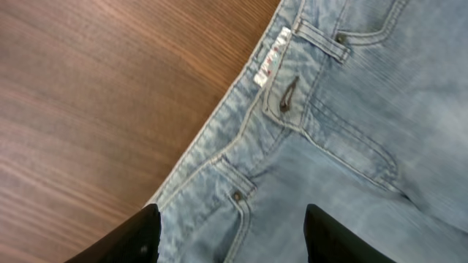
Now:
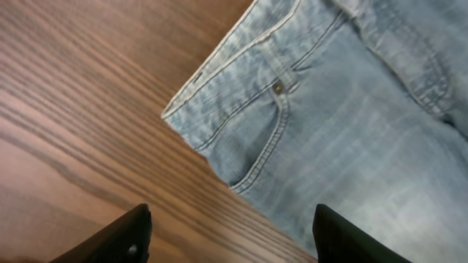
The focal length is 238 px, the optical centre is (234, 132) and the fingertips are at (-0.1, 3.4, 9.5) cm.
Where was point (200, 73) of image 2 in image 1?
[161, 192]
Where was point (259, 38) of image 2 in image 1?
[213, 159]
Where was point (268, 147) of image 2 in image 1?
[234, 245]
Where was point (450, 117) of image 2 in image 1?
[405, 194]
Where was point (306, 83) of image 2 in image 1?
[263, 187]
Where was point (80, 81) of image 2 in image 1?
[46, 211]
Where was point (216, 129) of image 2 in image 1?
[180, 245]
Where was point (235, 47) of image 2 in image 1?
[192, 165]
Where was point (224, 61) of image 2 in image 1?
[182, 180]
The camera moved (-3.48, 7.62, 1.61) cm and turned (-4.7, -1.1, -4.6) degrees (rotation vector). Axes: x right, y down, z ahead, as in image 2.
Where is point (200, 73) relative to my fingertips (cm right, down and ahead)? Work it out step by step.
Match in image 1: (161, 192)
Lens distortion: small
Corrected for the turn = (161, 192) rotated by (4.7, 1.1, 4.6) degrees = (163, 166)
Disparity in y = 166 - 73 = 93 px
Pixels from centre = 166 - 132 = 34 px
Depth = (focal length · move down - pixels from centre · move ahead) / disparity = (238 · 7.62 - 34 · 1.61) / 93 = (1813.56 - 54.74) / 93 = 1758.82 / 93 = 18.9 cm
Right of the camera = (x - centre x) · depth / focal length = (200 - 234) · 18.9 / 238 = -2.7 cm
Down from the camera = (y - centre y) · depth / focal length = (73 - 132) · 18.9 / 238 = -4.7 cm
From the fingertips = (right, down, depth) - fingertips = (-2.7, -4.7, 18.9) - (-0.1, 3.4, 9.5) = (-2.6, -8.1, 9.4) cm
Between the fingers? no
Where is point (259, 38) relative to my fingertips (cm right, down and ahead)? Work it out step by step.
Match in image 1: (213, 159)
Lens distortion: small
Corrected for the turn = (213, 159) rotated by (4.7, 1.1, 4.6) degrees = (216, 138)
Disparity in y = 138 - 38 = 100 px
Pixels from centre = 138 - 132 = 6 px
Depth = (focal length · move down - pixels from centre · move ahead) / disparity = (238 · 7.62 - 6 · 1.61) / 100 = (1813.56 - 9.66) / 100 = 1803.9 / 100 = 18.0 cm
Right of the camera = (x - centre x) · depth / focal length = (259 - 234) · 18.0 / 238 = 1.9 cm
Down from the camera = (y - centre y) · depth / focal length = (38 - 132) · 18.0 / 238 = -7.1 cm
From the fingertips = (right, down, depth) - fingertips = (1.9, -7.1, 18.0) - (-0.1, 3.4, 9.5) = (2.0, -10.5, 8.5) cm
Between the fingers? no
